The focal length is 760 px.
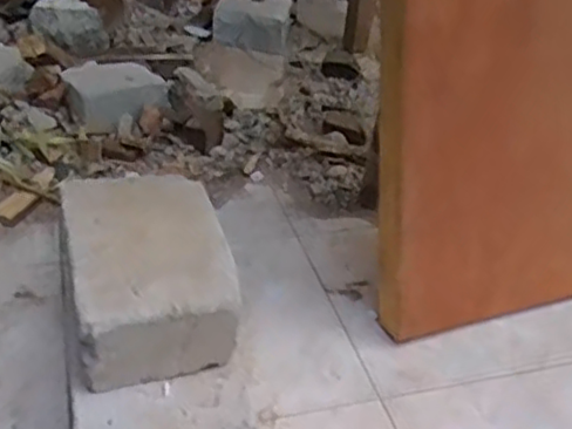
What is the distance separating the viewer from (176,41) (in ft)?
7.345

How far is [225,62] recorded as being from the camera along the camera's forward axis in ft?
6.985

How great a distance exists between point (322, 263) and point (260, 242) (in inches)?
5.41

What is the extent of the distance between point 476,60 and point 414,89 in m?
0.097

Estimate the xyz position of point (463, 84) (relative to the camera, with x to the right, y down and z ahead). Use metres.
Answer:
(0.252, -0.184, 1.065)

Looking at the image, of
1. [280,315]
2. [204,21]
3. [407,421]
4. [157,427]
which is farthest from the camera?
[204,21]

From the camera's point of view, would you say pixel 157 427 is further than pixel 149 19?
No

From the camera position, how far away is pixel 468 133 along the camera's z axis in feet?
3.616

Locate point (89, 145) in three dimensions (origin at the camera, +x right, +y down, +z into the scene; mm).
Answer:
(-406, -142, 1575)

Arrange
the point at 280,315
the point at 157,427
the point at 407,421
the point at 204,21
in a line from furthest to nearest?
the point at 204,21
the point at 280,315
the point at 407,421
the point at 157,427

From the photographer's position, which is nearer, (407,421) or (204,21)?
(407,421)

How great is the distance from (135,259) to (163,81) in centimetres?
88.7

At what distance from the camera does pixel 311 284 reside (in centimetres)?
125.7

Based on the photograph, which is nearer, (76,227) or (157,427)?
(157,427)

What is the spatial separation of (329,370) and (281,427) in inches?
5.29

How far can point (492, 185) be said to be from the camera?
1.148 meters

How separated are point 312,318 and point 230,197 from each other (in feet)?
1.329

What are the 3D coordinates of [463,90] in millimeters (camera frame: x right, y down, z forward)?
(253, -176, 1070)

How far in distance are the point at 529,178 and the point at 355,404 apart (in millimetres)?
439

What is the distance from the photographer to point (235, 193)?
1508 millimetres

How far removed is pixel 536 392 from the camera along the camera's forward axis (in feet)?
3.468

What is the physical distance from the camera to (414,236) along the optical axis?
112.7 cm

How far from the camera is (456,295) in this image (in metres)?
1.178
